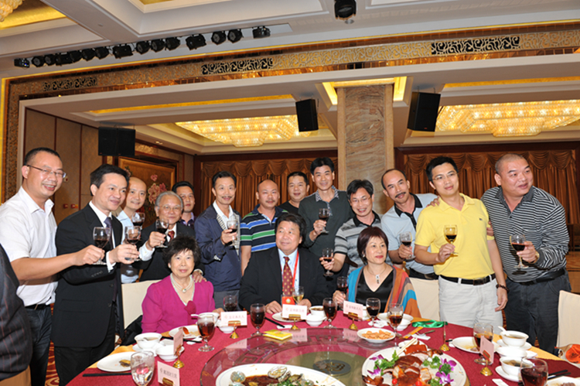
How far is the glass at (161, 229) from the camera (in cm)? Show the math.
Edges: (159, 217), (162, 248)
Physical size ≈ 17.1 cm
Size in pixels = √((162 − 159)² + (248 − 217)²) = 31 px
Focal length ≈ 390 px
Distance = focal length × physical size ÷ size in pixels = 390 × 17.1 ÷ 31 = 215.1 cm
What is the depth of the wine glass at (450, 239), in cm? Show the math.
Edges: (451, 224), (451, 255)
Physical size ≈ 16.3 cm
Size in pixels = 255 − 224 = 31 px
Distance = focal length × physical size ÷ size in pixels = 390 × 16.3 ÷ 31 = 205.1 cm
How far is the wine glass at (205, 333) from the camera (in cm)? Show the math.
Edges: (205, 313), (205, 351)
Physical size ≈ 17.0 cm
Size in pixels = 351 − 313 = 38 px
Distance = focal length × physical size ÷ size in pixels = 390 × 17.0 ÷ 38 = 174.5 cm
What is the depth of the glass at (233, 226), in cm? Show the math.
Edges: (234, 214), (234, 240)
Physical size ≈ 17.4 cm
Size in pixels = 240 − 214 = 26 px
Distance = focal length × physical size ÷ size in pixels = 390 × 17.4 ÷ 26 = 261.0 cm
